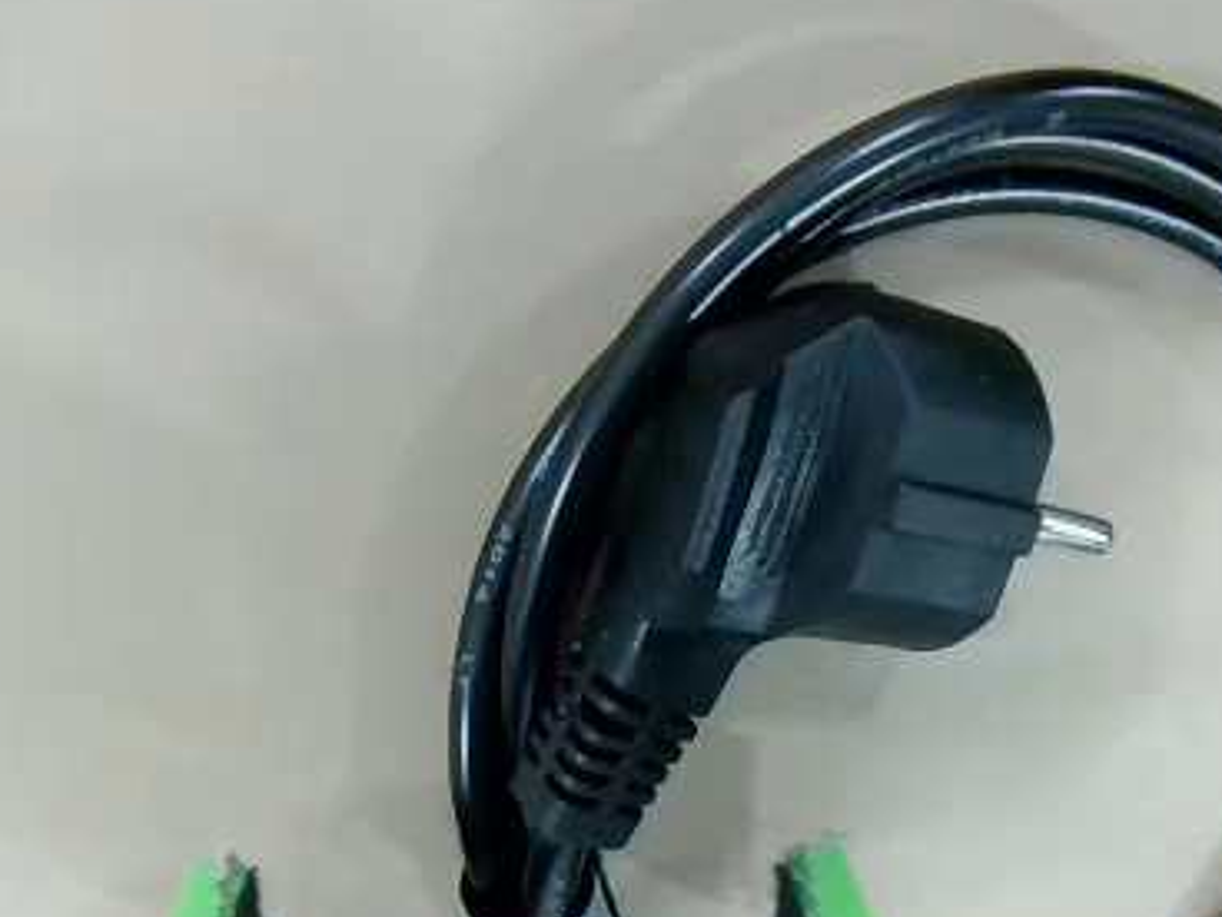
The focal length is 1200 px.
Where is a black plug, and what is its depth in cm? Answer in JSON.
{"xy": [835, 473], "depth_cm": 11.1}
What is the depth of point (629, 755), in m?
0.126
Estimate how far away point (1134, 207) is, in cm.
12.9
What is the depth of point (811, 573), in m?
0.114
